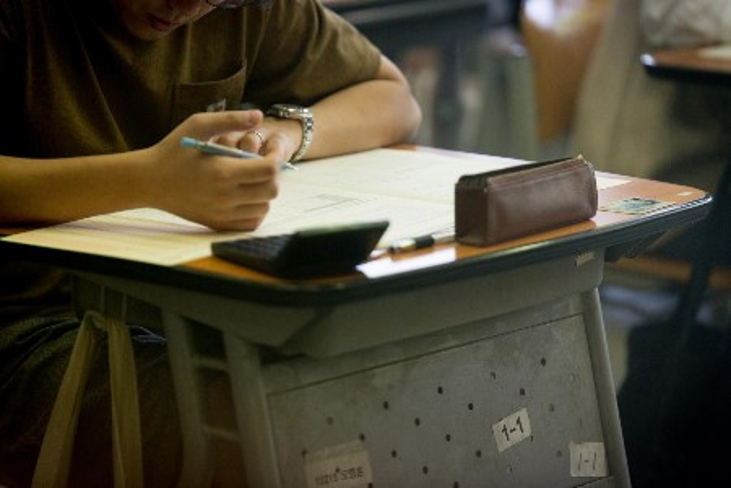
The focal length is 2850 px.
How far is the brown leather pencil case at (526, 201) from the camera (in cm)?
215.8
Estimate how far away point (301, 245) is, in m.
2.06
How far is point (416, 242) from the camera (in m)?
2.14
